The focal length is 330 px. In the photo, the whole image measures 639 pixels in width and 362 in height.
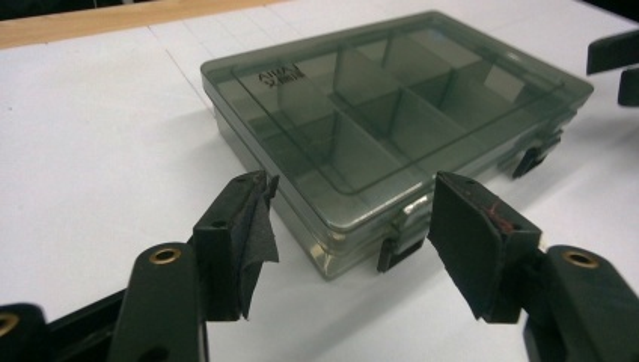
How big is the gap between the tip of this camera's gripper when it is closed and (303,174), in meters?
0.030

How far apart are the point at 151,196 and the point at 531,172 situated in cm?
23.8

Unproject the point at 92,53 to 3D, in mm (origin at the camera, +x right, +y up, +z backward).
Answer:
(-184, 104, -262)

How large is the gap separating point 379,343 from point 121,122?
203 mm

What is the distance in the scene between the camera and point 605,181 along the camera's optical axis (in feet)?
0.724

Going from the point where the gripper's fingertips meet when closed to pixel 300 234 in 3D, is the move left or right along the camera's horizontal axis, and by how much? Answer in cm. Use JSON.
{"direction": "left", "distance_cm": 1.9}

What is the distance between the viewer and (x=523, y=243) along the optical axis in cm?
6.9

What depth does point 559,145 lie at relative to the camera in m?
0.242

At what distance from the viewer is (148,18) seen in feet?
1.155

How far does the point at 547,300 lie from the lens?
0.063 m

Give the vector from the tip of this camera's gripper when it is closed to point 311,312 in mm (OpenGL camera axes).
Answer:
(-13, -51, -32)

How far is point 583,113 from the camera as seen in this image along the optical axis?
0.273 metres

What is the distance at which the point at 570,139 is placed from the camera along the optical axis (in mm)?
247

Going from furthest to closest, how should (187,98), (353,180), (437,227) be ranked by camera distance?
1. (187,98)
2. (353,180)
3. (437,227)

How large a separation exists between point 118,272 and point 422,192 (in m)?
0.141

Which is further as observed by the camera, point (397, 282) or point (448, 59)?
point (448, 59)

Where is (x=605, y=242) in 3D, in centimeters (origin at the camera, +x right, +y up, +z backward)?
(16.5, -3.5, -18.7)

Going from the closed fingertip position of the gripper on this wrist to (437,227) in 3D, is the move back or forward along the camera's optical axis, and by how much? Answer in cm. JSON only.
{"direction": "back", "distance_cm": 1.7}

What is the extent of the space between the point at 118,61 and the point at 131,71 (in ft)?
0.066

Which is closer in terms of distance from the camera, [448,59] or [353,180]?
[353,180]

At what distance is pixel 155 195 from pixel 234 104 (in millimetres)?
67

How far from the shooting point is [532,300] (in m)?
0.068

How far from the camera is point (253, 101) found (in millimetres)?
167

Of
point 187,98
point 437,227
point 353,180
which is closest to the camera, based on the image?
point 437,227

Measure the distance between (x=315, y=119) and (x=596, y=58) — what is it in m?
0.223

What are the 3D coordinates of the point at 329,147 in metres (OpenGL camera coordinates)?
(0.004, 0.016, -0.150)

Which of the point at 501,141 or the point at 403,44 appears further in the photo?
the point at 403,44
